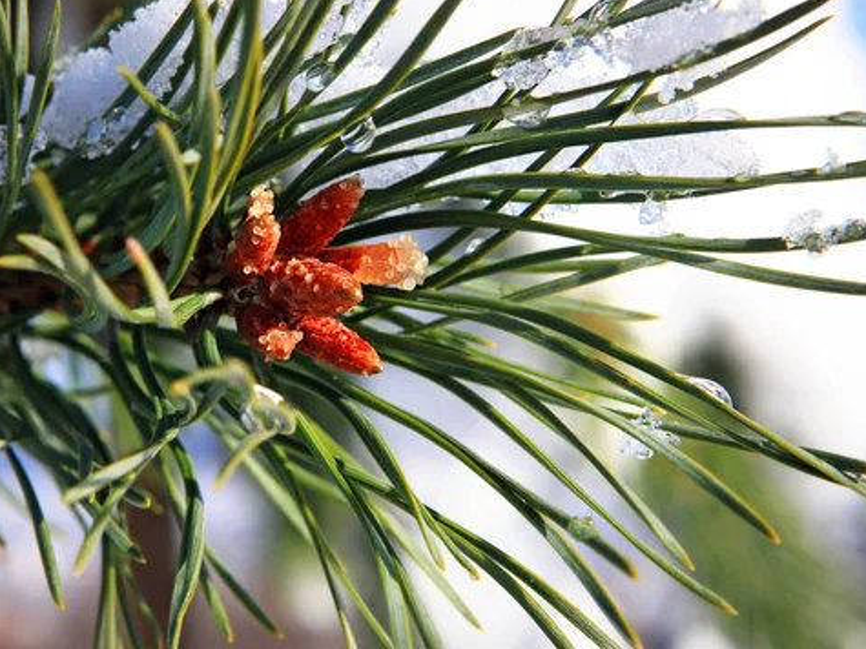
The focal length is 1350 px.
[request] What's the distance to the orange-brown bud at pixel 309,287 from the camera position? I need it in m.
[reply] around 0.146 meters
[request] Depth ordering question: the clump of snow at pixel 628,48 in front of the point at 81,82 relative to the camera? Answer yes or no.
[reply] yes
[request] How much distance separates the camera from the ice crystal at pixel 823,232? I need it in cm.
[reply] around 13.9 centimeters
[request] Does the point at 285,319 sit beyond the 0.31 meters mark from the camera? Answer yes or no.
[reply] no
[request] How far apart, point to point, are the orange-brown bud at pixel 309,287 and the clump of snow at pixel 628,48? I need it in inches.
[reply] around 1.6 inches
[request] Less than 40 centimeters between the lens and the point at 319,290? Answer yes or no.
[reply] yes
